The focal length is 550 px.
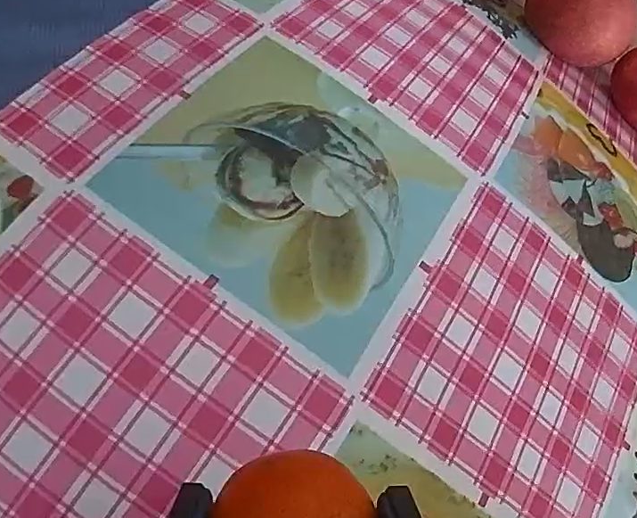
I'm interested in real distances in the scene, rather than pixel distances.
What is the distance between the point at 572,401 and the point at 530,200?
94 millimetres

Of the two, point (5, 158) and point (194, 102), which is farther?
point (194, 102)

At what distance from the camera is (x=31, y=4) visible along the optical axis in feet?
0.68

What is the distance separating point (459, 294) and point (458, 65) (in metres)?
0.13

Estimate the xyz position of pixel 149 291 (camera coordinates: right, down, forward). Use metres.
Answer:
(-0.053, 0.010, 0.166)

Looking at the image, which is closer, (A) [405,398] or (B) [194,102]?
(A) [405,398]

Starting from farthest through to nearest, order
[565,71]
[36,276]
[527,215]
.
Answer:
[565,71]
[527,215]
[36,276]

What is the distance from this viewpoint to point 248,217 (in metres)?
0.19

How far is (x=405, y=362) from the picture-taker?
187mm

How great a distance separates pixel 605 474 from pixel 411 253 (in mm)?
127

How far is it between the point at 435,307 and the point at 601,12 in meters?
0.24

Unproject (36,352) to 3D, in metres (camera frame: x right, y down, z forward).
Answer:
(-0.084, 0.025, 0.146)

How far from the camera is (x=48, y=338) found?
14.9 cm

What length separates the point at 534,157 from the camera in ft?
0.85

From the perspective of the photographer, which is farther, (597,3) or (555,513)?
(597,3)

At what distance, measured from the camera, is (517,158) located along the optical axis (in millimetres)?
253

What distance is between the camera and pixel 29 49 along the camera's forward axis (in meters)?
0.19

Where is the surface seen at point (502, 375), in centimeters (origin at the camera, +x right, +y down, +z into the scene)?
(7.2, 4.3, 19.9)

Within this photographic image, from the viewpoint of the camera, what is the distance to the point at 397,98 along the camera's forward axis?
9.54 inches

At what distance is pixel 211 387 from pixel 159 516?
0.138ft

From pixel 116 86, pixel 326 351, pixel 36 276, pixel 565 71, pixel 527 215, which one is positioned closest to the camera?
pixel 36 276

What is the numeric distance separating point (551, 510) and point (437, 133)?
167 mm

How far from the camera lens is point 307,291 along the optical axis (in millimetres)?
186
